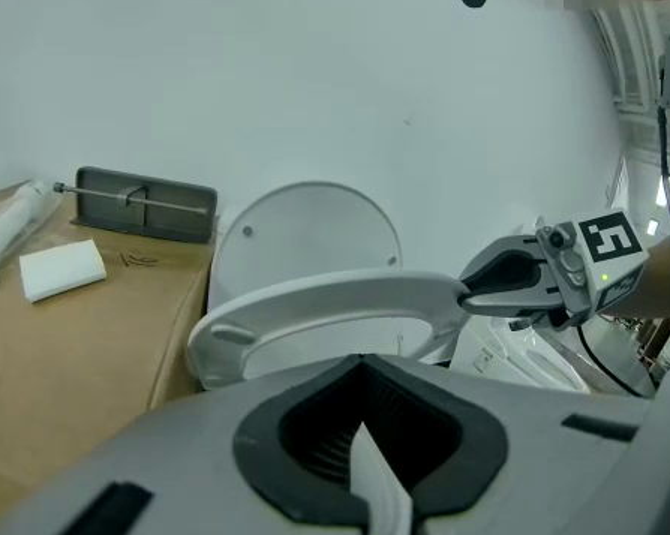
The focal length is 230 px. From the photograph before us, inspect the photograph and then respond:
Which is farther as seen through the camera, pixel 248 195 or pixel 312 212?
pixel 248 195

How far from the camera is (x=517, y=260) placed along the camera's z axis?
207mm

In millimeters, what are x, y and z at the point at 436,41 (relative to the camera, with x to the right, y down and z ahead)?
(290, -672, 441)

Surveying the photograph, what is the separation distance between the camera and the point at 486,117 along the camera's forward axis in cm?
59.6

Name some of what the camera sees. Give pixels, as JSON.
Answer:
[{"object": "raised seat", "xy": [326, 307]}]

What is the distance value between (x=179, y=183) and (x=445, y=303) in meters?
0.479

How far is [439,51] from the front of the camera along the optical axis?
459mm

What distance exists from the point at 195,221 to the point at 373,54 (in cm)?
58.9

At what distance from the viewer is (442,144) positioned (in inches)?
23.73

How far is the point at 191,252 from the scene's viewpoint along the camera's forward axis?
14.49 inches

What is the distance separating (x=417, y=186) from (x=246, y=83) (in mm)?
547

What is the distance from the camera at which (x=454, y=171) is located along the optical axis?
2.162ft

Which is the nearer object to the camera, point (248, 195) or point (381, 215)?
point (381, 215)

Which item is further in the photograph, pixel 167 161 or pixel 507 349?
pixel 507 349

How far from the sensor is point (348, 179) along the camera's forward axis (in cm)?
57.6

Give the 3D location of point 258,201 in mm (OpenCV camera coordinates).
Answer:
(-116, -97, 326)

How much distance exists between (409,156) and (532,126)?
714 millimetres

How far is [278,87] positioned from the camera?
0.428 meters
